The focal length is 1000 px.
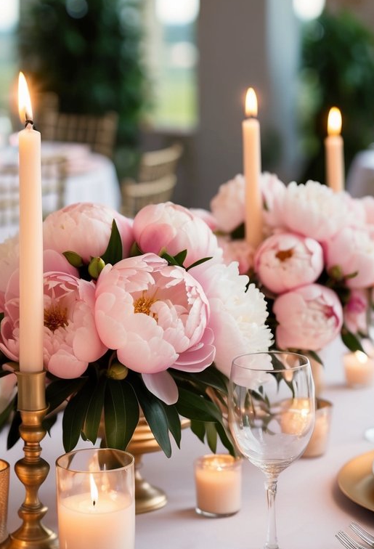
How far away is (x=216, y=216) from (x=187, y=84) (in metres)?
6.41

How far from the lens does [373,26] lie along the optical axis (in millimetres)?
6696

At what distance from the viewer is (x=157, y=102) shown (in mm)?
7833

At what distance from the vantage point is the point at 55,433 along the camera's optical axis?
1422 mm

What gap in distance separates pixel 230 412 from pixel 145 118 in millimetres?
6923

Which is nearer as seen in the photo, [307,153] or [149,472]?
[149,472]

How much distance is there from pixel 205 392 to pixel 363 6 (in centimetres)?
603

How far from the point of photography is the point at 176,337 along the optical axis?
3.32 feet

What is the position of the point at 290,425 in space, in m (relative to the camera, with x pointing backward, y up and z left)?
(-0.98, -0.14, -0.10)

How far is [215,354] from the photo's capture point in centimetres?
108

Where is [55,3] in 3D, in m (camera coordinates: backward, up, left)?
(-6.98, 1.92, 0.93)

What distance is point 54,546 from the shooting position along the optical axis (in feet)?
3.45

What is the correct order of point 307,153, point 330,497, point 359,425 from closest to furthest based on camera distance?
point 330,497, point 359,425, point 307,153

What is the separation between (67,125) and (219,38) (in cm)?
156

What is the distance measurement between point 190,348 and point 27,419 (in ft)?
0.60

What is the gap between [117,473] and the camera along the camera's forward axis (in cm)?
99

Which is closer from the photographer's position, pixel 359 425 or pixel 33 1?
pixel 359 425

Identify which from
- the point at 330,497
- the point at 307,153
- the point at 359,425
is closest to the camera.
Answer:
the point at 330,497

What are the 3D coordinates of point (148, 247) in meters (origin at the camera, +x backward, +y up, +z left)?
(-1.13, 0.03, 0.04)

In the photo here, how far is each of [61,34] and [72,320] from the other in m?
6.24

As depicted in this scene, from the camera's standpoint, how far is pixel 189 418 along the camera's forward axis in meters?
1.09

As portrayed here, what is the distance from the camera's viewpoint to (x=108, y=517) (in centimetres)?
98

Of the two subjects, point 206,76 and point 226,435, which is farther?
point 206,76
